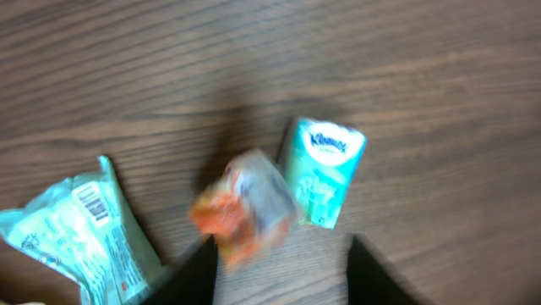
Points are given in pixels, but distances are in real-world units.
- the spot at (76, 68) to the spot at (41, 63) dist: 0.021 m.
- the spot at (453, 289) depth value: 0.265 m.
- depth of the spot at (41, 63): 0.177 m.
